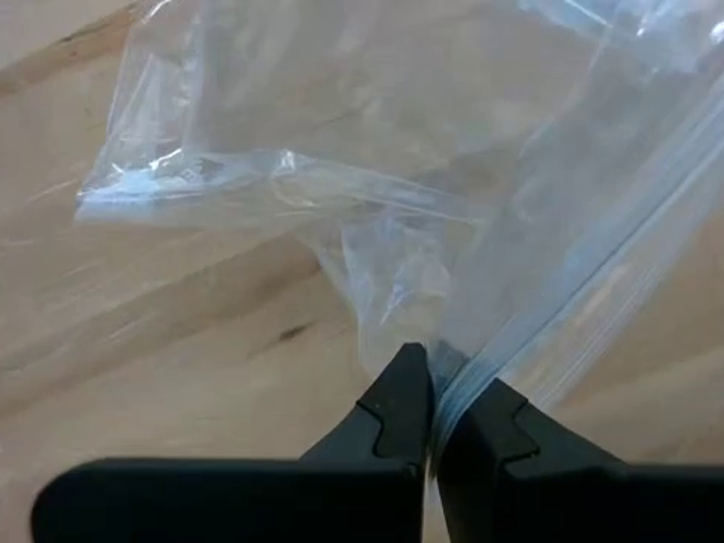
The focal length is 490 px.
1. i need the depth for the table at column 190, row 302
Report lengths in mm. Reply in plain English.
The z-distance from the camera to the table at column 190, row 302 is 167 millimetres.
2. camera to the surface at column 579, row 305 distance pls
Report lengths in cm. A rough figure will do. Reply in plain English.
Measured from the camera, the surface at column 579, row 305 is 16 centimetres away.
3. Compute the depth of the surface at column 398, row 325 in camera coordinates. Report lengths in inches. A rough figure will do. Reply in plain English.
The camera is separated from the surface at column 398, row 325 by 6 inches.
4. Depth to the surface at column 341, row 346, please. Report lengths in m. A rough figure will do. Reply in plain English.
Relative to the camera, the surface at column 341, row 346 sits at a depth of 0.16 metres.
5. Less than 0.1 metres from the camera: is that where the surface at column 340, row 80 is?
no
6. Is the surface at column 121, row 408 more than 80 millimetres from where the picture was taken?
yes
